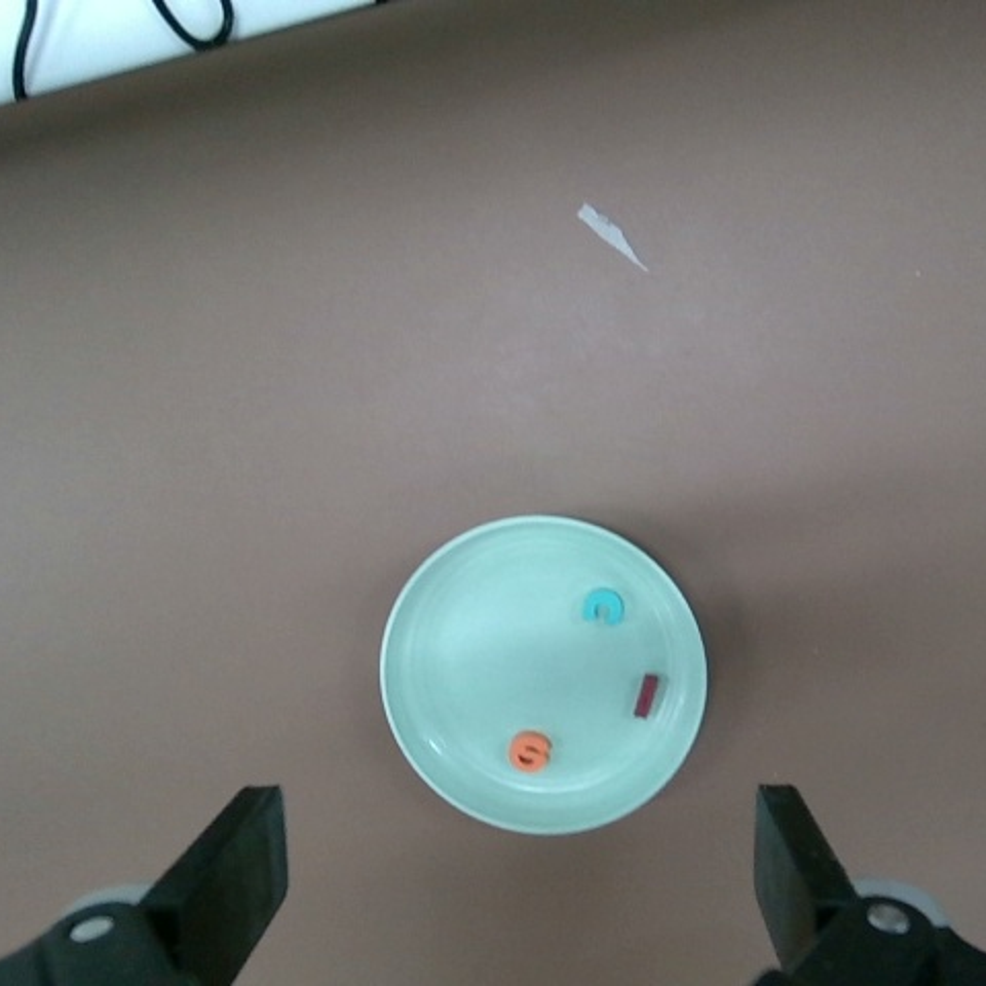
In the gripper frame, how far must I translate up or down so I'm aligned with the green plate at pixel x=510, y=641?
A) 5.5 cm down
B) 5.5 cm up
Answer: A
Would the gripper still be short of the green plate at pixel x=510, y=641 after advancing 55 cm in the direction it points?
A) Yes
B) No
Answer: B
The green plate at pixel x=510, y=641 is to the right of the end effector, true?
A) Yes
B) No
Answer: B
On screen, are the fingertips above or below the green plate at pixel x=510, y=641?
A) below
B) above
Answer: A
